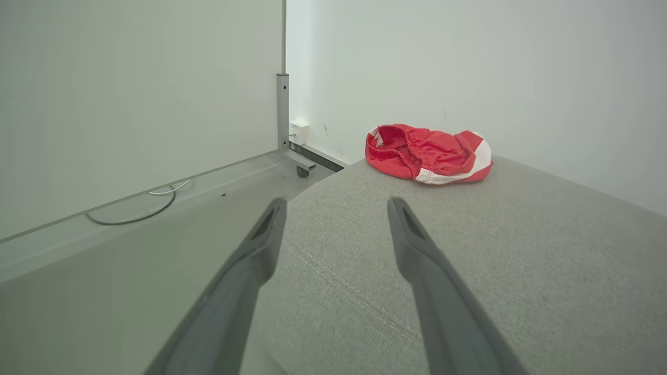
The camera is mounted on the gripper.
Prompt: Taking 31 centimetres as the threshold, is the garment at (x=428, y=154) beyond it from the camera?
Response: yes

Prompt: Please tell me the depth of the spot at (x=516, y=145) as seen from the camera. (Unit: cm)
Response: 65.3 centimetres

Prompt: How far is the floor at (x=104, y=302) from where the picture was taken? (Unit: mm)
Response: 511 millimetres

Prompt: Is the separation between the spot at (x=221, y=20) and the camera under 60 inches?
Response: yes

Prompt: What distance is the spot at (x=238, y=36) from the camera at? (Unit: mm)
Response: 737 millimetres

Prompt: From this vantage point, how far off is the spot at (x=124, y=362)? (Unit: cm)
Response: 42.3 centimetres

